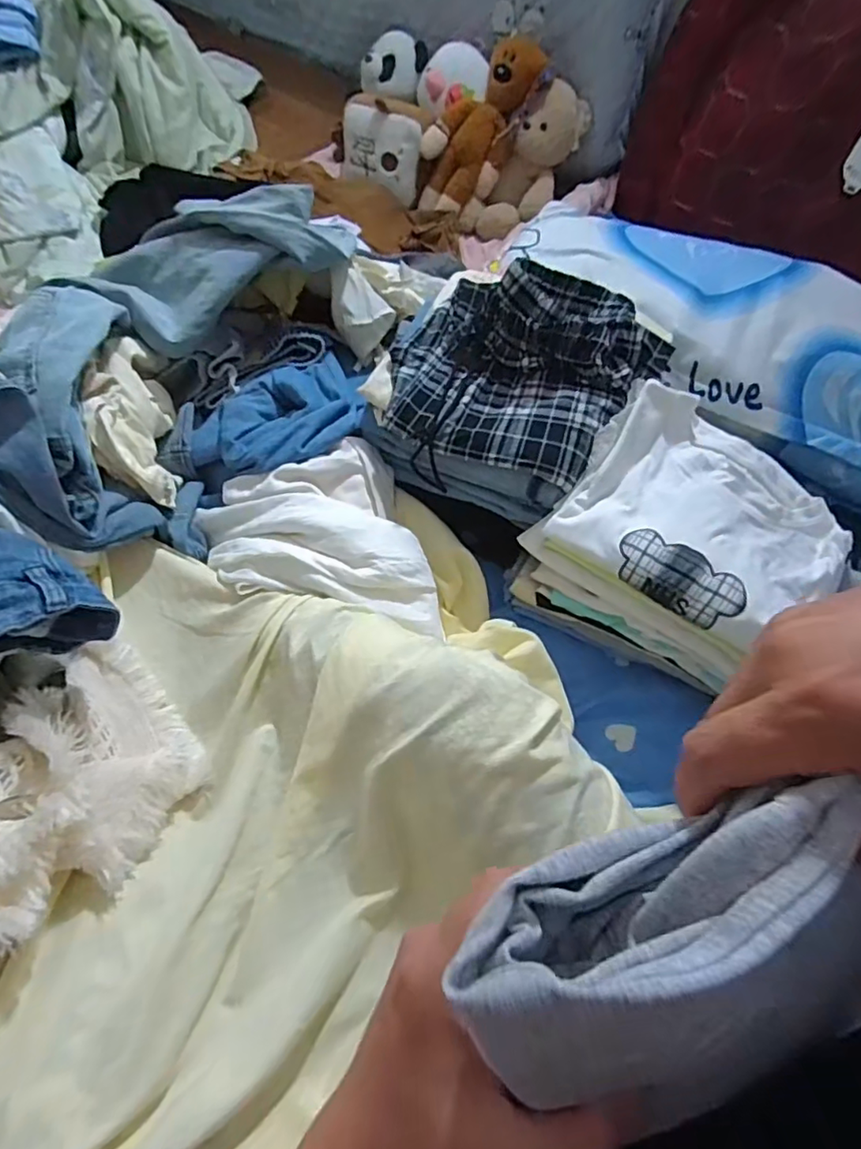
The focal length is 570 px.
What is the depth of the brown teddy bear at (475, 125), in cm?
102.0
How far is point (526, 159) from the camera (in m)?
1.006
